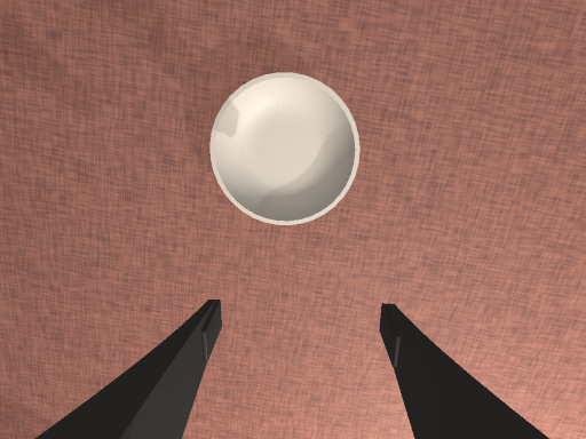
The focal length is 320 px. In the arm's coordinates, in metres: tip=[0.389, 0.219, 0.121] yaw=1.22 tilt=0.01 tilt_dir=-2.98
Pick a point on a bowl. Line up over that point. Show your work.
Bowl: at (284, 149)
Where the gripper would land: (302, 245)
Gap right in the picture ≈ -0.013 m
Gap up in the picture ≈ 0.072 m
Picture right, in the arm's axes = (cos(yaw), sin(yaw)) = (cos(1.22), sin(1.22)) = (0.344, 0.939)
Picture up, in the arm's axes = (-sin(yaw), cos(yaw)) = (-0.939, 0.344)
Move = gap right · picture right + gap up · picture up = -0.013 · (0.344, 0.939) + 0.072 · (-0.939, 0.344) = (-0.072, 0.013) m
New position = tip + move = (0.389, 0.219) + (-0.072, 0.013) = (0.317, 0.232) m
Length of the move = √((-0.072)² + 0.013²) = 0.073 m
Lined up already (within 0.02 m)? 0.073 ≥ 0.02, so no
